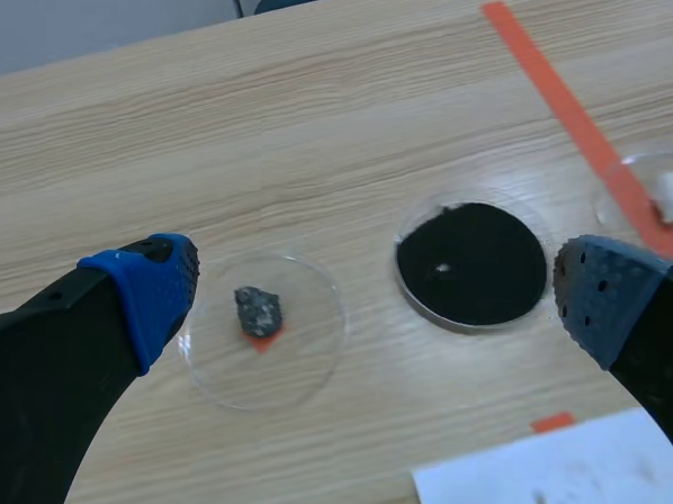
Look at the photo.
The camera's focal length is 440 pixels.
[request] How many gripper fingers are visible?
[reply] There are two gripper fingers visible.
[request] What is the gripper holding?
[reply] Nothing, it's open.
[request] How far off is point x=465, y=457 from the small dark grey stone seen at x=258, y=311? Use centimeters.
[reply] 12.5 centimeters
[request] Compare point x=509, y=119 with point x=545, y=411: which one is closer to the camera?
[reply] point x=545, y=411
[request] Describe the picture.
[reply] An open gripper with blue fingertips is over a light wooden table with clear round dishes, one holding a dark stone and another a black material, plus orange tape and a white sheet.
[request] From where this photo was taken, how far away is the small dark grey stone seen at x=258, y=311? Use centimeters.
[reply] 23.7 centimeters
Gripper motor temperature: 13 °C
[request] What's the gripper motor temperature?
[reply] 13 °C
